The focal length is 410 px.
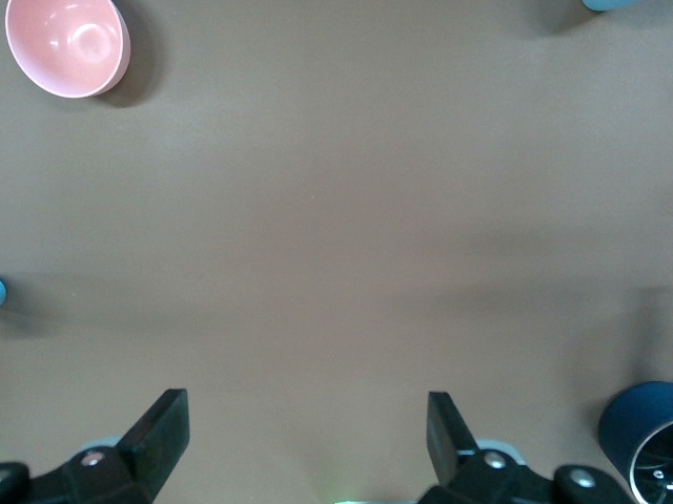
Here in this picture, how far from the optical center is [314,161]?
1.764 feet

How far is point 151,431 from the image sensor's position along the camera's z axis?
12.0 centimetres

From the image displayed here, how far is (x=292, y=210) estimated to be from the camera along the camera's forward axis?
21.86 inches

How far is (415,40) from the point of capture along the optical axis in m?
0.496

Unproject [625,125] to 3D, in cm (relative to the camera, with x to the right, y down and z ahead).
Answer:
(36.2, -16.3, 51.0)

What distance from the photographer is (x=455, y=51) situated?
19.59 inches

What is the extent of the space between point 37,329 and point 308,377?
1.388 feet

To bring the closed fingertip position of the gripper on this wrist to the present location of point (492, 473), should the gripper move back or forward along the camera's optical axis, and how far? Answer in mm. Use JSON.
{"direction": "back", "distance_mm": 65}

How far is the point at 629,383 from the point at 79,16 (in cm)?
89.9

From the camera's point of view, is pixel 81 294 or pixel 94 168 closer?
pixel 94 168

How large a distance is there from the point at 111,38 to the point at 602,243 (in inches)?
27.10

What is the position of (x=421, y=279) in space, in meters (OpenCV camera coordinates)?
(0.115, 0.037, 0.572)

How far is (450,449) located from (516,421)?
59.6 cm

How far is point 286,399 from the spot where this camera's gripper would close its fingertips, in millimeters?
500

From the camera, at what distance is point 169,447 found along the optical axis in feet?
0.437

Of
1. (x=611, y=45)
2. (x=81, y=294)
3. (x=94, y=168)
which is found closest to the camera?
(x=611, y=45)

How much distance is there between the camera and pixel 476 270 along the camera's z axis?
0.565 meters

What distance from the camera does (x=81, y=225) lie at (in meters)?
0.574

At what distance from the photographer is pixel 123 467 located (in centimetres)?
10.5

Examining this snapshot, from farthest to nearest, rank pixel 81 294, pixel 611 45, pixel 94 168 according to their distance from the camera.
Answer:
pixel 81 294, pixel 94 168, pixel 611 45

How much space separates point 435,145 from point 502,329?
27.9 cm

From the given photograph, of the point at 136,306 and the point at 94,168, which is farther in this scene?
the point at 136,306

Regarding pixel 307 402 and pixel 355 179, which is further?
pixel 307 402

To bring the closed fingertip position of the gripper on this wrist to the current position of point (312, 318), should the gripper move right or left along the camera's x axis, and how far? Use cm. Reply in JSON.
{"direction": "left", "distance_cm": 2.7}

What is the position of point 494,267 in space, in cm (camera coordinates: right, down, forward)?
(21.6, 1.9, 56.3)

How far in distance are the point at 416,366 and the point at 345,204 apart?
0.872 feet

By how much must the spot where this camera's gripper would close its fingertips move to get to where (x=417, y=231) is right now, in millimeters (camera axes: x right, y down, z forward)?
(118, -90, 391)
